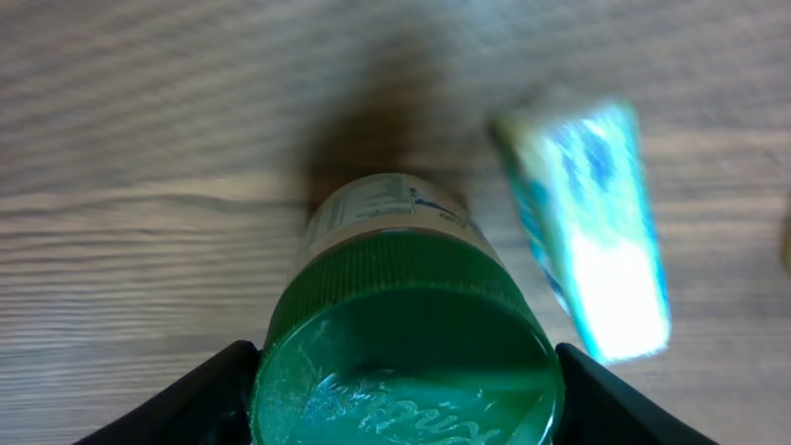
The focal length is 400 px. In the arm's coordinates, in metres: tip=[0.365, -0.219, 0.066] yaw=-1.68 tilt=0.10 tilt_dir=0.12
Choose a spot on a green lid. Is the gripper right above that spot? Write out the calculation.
Green lid: pixel (410, 360)
Spot straight below the gripper: (392, 365)
Offset right in the image ≈ 0.004 m
Offset up in the image ≈ 0.015 m
Image right, in the arm's axes = (cos(yaw), sin(yaw)) = (cos(-1.68), sin(-1.68)) = (-0.109, -0.994)
Image up, in the arm's axes = (-sin(yaw), cos(yaw)) = (0.994, -0.109)
Move = offset right · image right + offset up · image up = 0.004 · (-0.109, -0.994) + 0.015 · (0.994, -0.109) = (0.014, -0.006) m
Goal = tip + move = (0.365, -0.219) + (0.014, -0.006) = (0.379, -0.225) m
Length of the move = √(0.014² + (-0.006)²) = 0.015 m
Lined up (within 0.02 m)? 0.015 < 0.02, so yes
